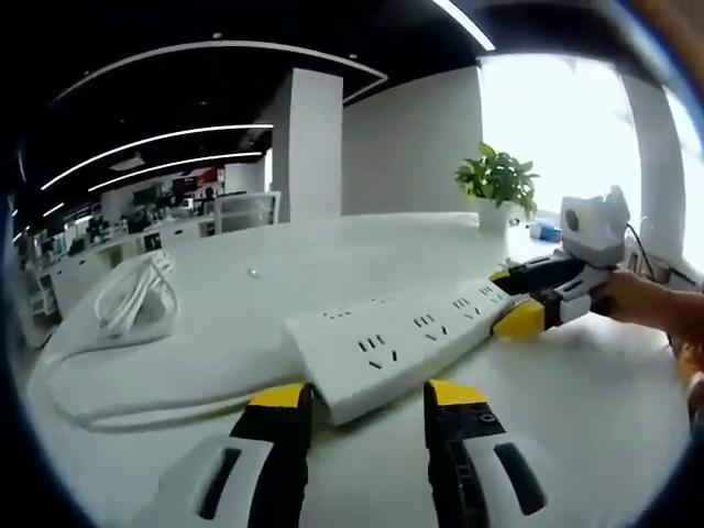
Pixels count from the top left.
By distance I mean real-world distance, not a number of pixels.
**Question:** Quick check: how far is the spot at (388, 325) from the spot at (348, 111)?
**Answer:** 4.17 m

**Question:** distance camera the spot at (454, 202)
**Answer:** 2.32 m

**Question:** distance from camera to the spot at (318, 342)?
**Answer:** 0.13 m

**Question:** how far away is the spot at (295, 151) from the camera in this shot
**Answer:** 2.25 m

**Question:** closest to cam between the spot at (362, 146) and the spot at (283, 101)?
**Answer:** the spot at (283, 101)

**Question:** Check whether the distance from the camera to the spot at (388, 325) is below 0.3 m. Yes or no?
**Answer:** yes

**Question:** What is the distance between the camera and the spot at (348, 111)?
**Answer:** 3.20 m

